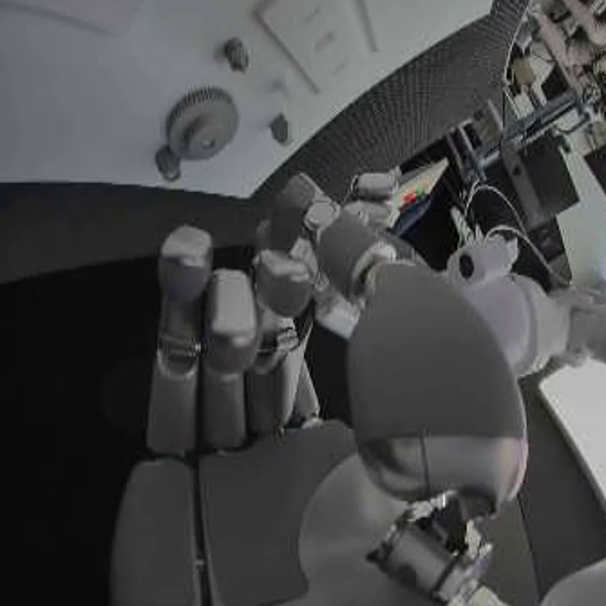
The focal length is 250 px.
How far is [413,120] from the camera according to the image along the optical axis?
361mm

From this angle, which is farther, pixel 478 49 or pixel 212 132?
pixel 478 49

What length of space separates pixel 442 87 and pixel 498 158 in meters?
0.969

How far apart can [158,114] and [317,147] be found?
228mm

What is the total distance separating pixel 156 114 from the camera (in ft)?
0.465

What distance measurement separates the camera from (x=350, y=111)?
0.269 m

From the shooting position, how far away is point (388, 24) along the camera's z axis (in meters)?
0.151

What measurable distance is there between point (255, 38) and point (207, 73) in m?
0.039

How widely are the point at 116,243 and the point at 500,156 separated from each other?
1376mm

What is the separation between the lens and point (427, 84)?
268 millimetres

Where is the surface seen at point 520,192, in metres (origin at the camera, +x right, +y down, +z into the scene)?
(0.953, -0.380, 0.766)

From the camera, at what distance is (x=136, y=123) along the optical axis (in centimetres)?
13.7

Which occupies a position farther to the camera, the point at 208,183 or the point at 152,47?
the point at 208,183

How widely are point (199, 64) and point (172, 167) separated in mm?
74

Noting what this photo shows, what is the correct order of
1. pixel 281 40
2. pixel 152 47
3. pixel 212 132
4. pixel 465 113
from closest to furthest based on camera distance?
pixel 152 47 → pixel 281 40 → pixel 212 132 → pixel 465 113

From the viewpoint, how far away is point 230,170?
26.3 cm

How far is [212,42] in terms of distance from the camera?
0.116m

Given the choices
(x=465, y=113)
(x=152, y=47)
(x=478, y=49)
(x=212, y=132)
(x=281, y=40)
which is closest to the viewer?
(x=152, y=47)

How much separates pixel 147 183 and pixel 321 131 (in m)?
0.213

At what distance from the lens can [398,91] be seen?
26.4 centimetres

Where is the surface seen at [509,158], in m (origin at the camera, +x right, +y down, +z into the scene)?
(0.925, -0.515, 0.776)

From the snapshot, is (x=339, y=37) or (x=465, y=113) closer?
(x=339, y=37)

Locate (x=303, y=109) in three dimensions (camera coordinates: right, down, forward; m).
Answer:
(-0.002, -0.162, 0.225)
